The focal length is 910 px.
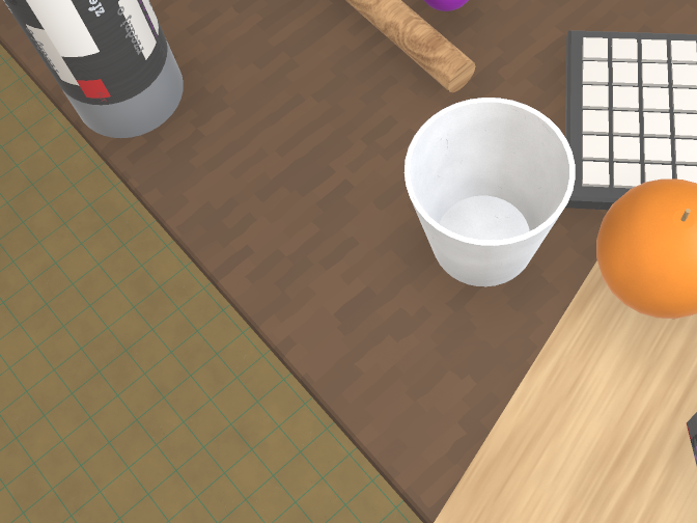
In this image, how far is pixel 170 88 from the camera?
0.61 metres

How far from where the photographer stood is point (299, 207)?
591 millimetres

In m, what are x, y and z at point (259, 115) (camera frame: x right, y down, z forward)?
(-0.060, -0.099, 0.623)

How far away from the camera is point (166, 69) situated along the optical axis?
60.2 cm

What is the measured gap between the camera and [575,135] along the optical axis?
0.58 meters

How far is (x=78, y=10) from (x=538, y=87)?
29.6 centimetres

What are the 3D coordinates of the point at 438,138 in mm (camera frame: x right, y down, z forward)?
(51, -70, 518)

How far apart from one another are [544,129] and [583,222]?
90 mm

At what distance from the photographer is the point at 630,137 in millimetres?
569

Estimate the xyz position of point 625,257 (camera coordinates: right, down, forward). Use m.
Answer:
(0.150, -0.002, 0.489)

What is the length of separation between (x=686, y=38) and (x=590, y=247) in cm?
16.2

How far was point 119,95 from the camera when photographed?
1.914 feet

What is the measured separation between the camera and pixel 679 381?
0.52m

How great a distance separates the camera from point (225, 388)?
53.46 inches

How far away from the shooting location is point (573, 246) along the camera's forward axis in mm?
561

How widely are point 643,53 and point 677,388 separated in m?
0.22
